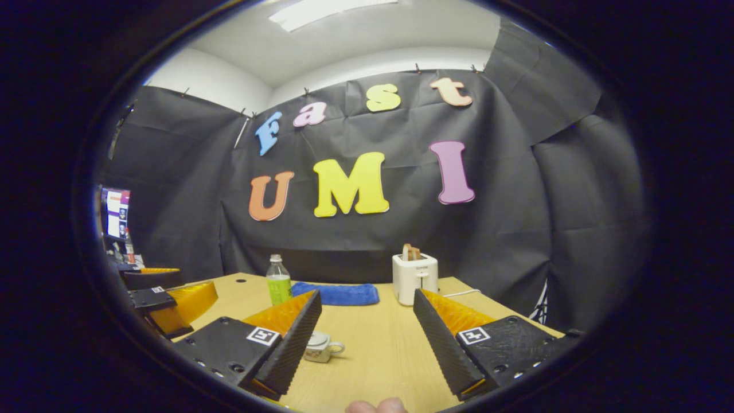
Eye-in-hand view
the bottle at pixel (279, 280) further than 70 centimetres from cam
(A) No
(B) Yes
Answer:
(A) No
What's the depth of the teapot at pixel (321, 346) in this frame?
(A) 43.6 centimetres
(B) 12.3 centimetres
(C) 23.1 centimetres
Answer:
(C) 23.1 centimetres
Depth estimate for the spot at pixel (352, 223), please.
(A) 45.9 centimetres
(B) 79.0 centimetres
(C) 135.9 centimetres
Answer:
(B) 79.0 centimetres
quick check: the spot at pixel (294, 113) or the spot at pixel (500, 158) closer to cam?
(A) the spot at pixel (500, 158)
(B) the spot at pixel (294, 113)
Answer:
(A) the spot at pixel (500, 158)
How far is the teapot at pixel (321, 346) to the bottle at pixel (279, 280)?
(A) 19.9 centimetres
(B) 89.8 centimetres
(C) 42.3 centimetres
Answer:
(A) 19.9 centimetres
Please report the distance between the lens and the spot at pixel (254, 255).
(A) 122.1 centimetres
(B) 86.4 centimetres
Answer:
(B) 86.4 centimetres
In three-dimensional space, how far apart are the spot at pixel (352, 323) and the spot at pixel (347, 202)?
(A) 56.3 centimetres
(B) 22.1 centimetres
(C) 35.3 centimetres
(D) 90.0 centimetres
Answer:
(A) 56.3 centimetres
